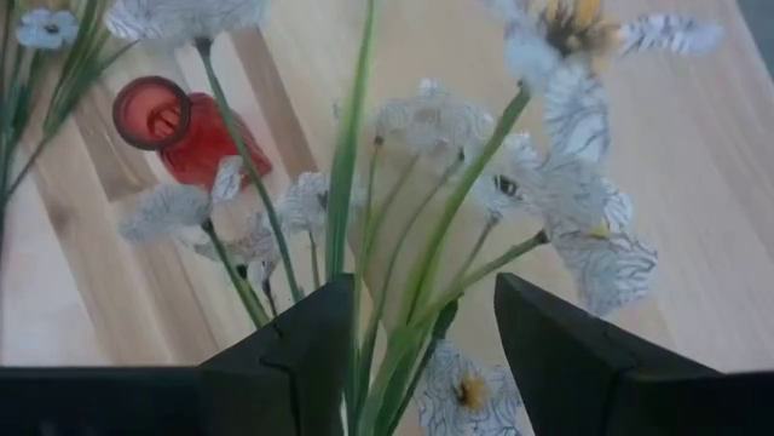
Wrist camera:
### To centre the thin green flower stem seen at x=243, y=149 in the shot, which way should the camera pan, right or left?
left

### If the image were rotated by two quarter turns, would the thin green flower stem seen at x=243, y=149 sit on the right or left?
right

